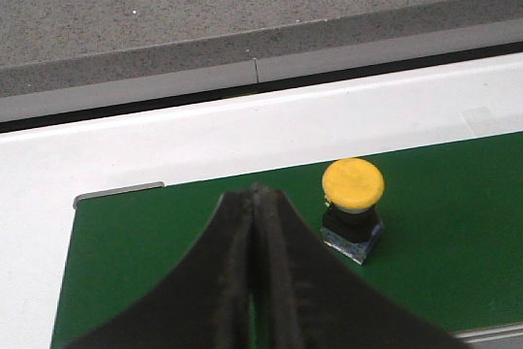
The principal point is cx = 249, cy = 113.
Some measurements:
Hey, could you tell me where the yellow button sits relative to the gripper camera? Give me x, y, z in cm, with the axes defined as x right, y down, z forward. [6.3, 4.3, 28.8]
